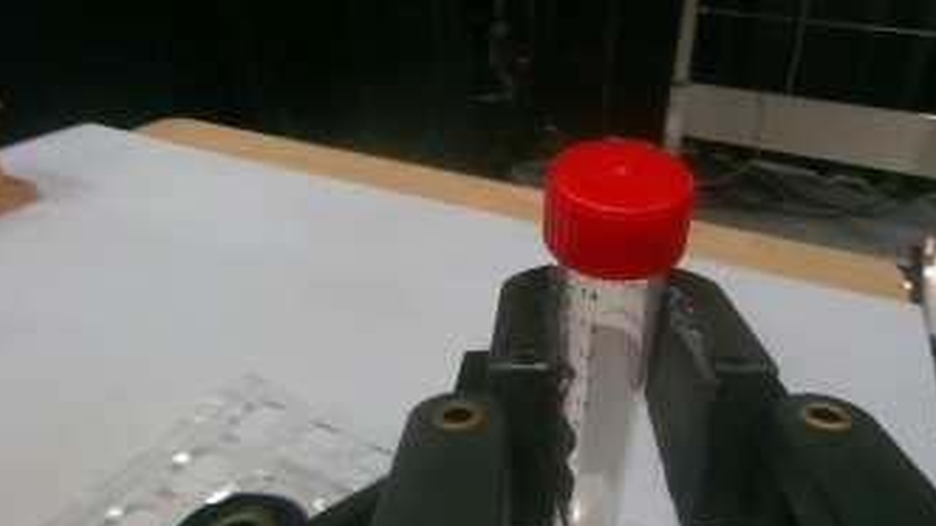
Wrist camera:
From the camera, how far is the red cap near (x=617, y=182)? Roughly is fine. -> 7 centimetres.
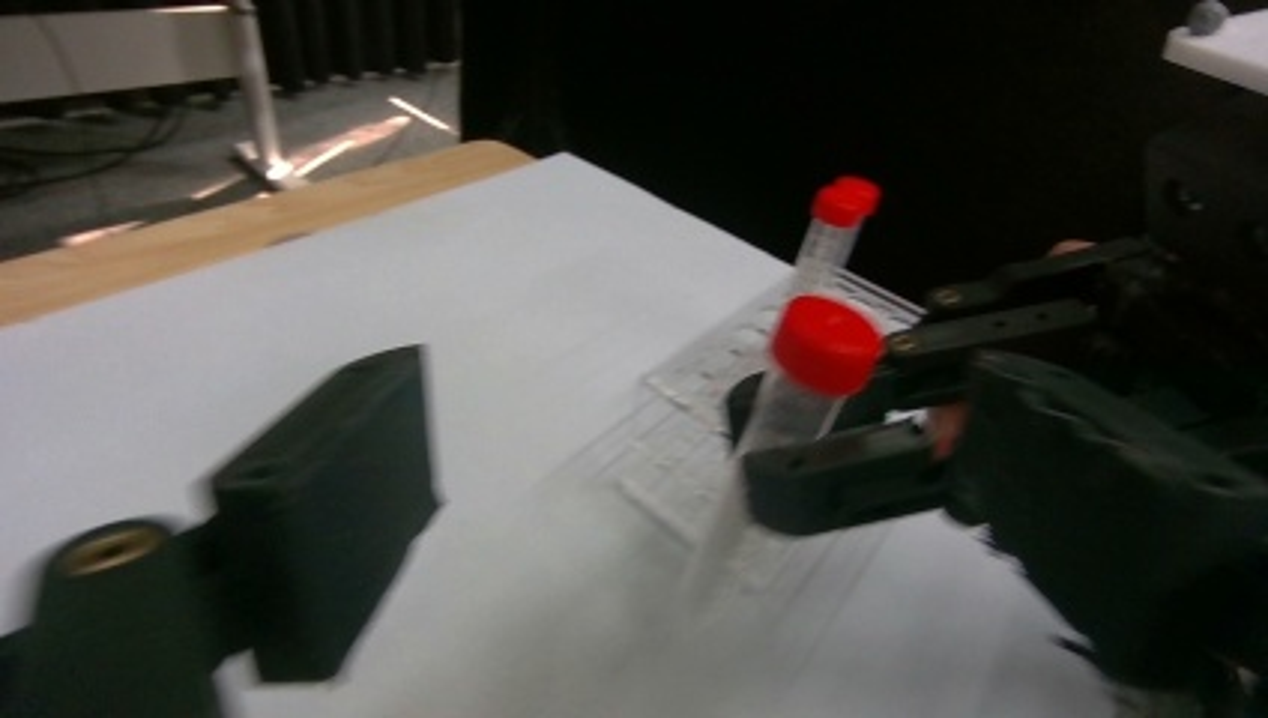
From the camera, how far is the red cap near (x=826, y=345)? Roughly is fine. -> 12 centimetres.
